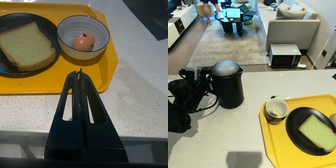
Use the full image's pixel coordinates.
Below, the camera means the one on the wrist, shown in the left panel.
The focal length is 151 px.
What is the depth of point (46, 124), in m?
0.291
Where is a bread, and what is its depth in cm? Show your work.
Pixel: (25, 46)
Opposite edges: (7, 58), (45, 37)
Span in the image = √((45 - 7)² + (58 - 37)²) = 43 px
Actual span ≈ 10.2 cm
Depth = focal length × actual span / span in the image = 151 × 10.2 / 43 = 35.8 cm
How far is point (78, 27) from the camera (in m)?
0.378
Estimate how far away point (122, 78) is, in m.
0.356
